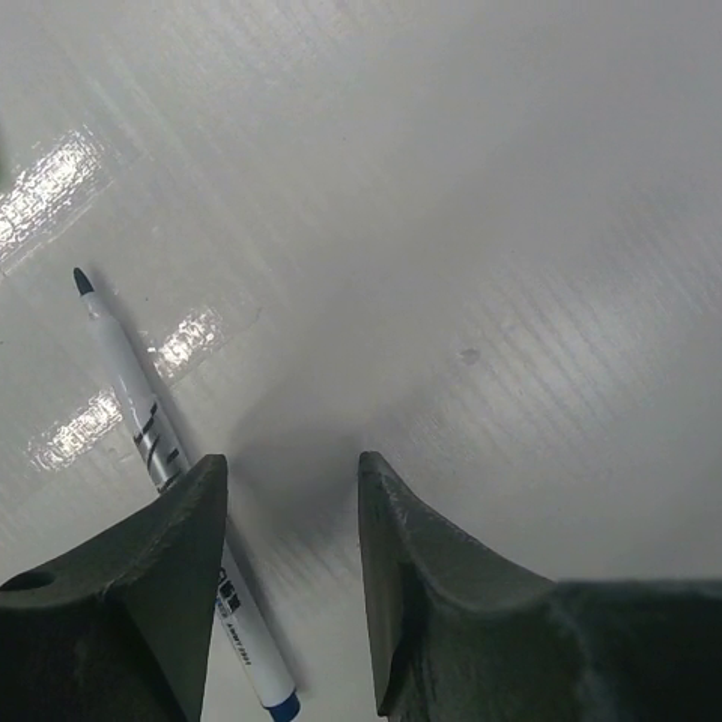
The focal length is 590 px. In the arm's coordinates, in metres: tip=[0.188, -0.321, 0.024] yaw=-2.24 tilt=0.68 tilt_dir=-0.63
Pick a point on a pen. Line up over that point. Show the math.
Pen: at (155, 439)
Where the gripper would land: (294, 454)
Gap right in the image ≈ -0.037 m
Gap up in the image ≈ 0.004 m
Image right, in the arm's axes = (cos(yaw), sin(yaw)) = (cos(-2.24), sin(-2.24)) = (-0.620, -0.784)
Image up, in the arm's axes = (-sin(yaw), cos(yaw)) = (0.784, -0.620)
Move = gap right * image right + gap up * image up = -0.037 * (-0.620, -0.784) + 0.004 * (0.784, -0.620) = (0.026, 0.027) m
New position = tip + move = (0.188, -0.321) + (0.026, 0.027) = (0.214, -0.294) m
Distance to move = sqrt(0.026^2 + 0.027^2) = 0.037 m
Lined up to begin with (within 0.02 m)? 0.037 >= 0.02, so no
